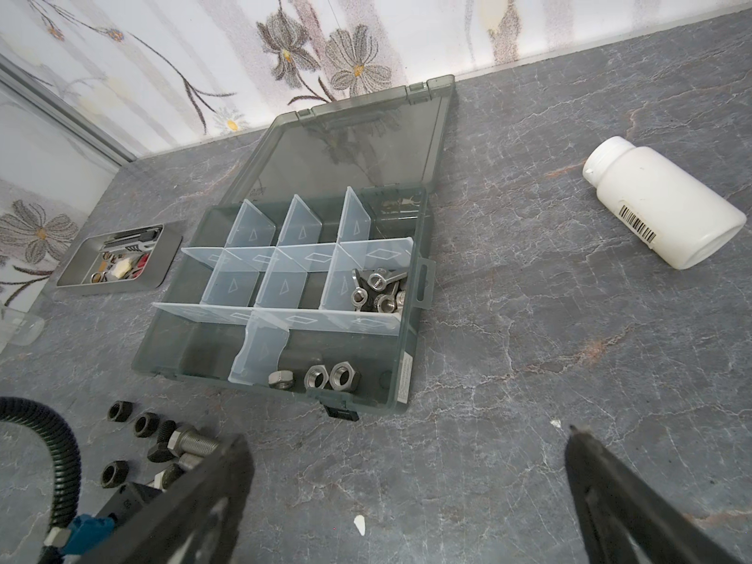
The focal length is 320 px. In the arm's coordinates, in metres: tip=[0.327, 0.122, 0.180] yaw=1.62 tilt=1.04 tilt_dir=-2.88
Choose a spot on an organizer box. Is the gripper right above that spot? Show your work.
Organizer box: at (408, 336)
Spot straight below the gripper: (484, 470)
Error right in the image ≈ -0.045 m
Error up in the image ≈ 0.086 m
Image right, in the arm's axes = (cos(yaw), sin(yaw)) = (cos(1.62), sin(1.62)) = (-0.049, 0.999)
Image up, in the arm's axes = (-sin(yaw), cos(yaw)) = (-0.999, -0.049)
Move = error right × image right + error up × image up = -0.045 × (-0.049, 0.999) + 0.086 × (-0.999, -0.049) = (-0.084, -0.049) m
Target = tip + move = (0.327, 0.122) + (-0.084, -0.049) = (0.243, 0.073) m
Distance to move = √((-0.084)² + (-0.049)²) = 0.097 m
Lined up (within 0.02 m)? 0.097 ≥ 0.02, so no
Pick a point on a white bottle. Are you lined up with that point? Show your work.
White bottle: at (663, 205)
Spot straight below the gripper: (484, 470)
Error right in the image ≈ 0.150 m
Error up in the image ≈ 0.152 m
Image right, in the arm's axes = (cos(yaw), sin(yaw)) = (cos(1.62), sin(1.62)) = (-0.049, 0.999)
Image up, in the arm's axes = (-sin(yaw), cos(yaw)) = (-0.999, -0.049)
Move = error right × image right + error up × image up = 0.150 × (-0.049, 0.999) + 0.152 × (-0.999, -0.049) = (-0.159, 0.142) m
Target = tip + move = (0.327, 0.122) + (-0.159, 0.142) = (0.168, 0.264) m
Distance to move = √((-0.159)² + 0.142²) = 0.213 m
Lined up (within 0.02 m)? 0.213 ≥ 0.02, so no
